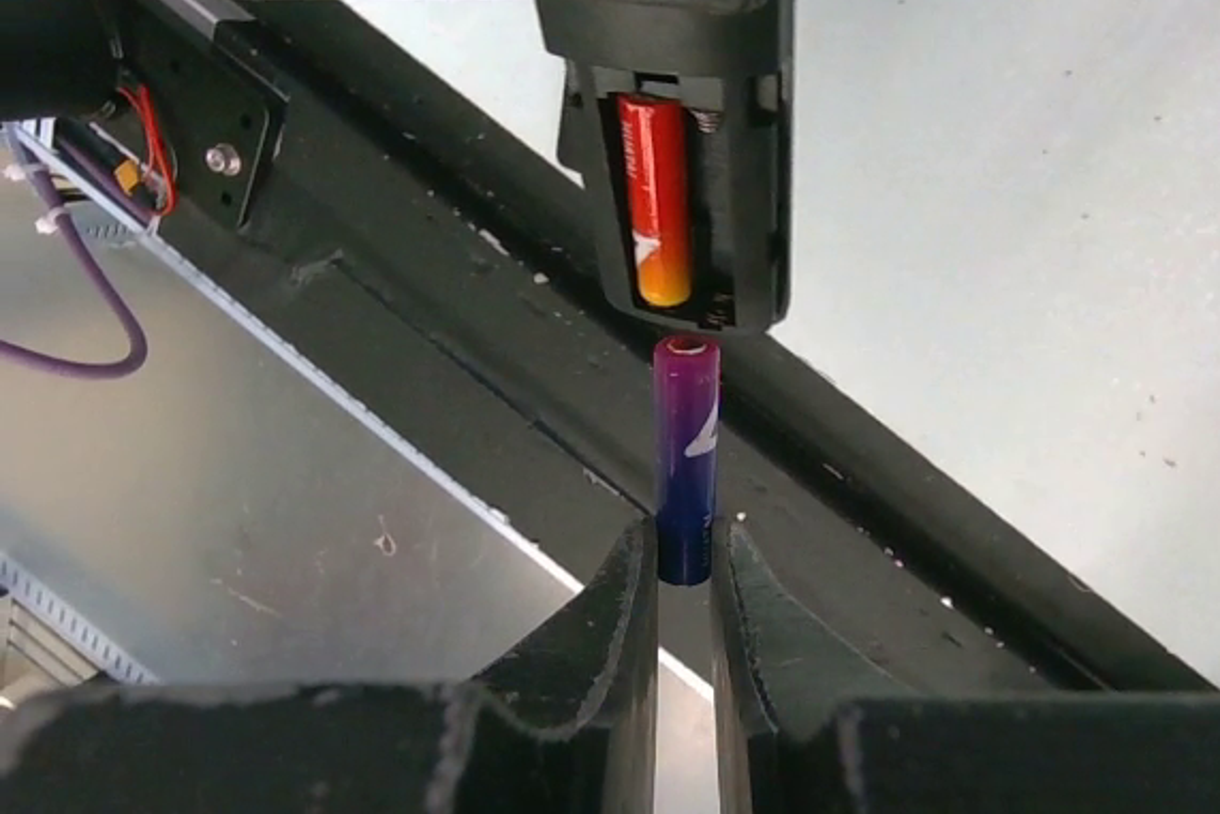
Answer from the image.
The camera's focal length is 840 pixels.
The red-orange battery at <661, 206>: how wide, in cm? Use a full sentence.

A grasp on the red-orange battery at <661, 206> requires a jaw opening of about 1.1 cm.

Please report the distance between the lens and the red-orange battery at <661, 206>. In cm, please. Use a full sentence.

From the viewpoint of this photo, the red-orange battery at <661, 206> is 14.4 cm away.

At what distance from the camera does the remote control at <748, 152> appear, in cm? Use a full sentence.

From the lens, the remote control at <748, 152> is about 13.3 cm away.

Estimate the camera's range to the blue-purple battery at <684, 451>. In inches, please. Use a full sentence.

From the lens, the blue-purple battery at <684, 451> is about 5.3 in away.

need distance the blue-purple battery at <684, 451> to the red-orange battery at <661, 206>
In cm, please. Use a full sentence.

In the real scene, the blue-purple battery at <684, 451> and the red-orange battery at <661, 206> are separated by 4.3 cm, point to point.

